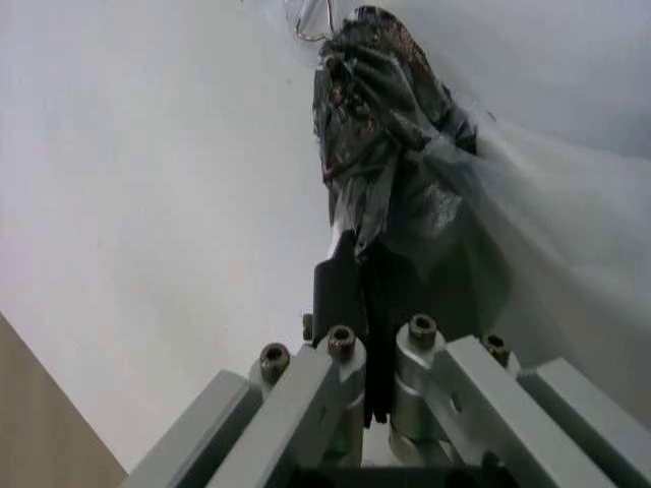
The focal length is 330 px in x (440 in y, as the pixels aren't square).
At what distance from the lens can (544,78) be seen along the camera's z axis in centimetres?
12.7

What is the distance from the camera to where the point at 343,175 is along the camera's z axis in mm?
136

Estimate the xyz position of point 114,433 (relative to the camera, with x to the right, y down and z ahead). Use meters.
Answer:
(-0.387, 0.263, 0.608)

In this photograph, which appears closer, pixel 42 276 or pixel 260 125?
pixel 260 125

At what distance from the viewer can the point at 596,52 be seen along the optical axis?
4.62 inches

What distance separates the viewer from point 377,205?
0.417 ft

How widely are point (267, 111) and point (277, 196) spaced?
41 mm

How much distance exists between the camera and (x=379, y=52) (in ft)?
0.41

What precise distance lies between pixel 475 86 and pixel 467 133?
0.094 feet

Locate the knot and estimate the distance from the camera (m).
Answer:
[381, 92], 0.126 m

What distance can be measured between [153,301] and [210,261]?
0.378ft

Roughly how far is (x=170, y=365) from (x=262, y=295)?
0.638 feet

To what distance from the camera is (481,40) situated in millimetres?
133

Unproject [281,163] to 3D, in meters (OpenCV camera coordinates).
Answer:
(-0.025, -0.038, 0.202)

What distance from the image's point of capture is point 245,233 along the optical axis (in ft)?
0.79

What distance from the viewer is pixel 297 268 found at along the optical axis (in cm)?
22.7

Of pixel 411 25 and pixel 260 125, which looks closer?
pixel 411 25

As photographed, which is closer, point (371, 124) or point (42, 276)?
point (371, 124)
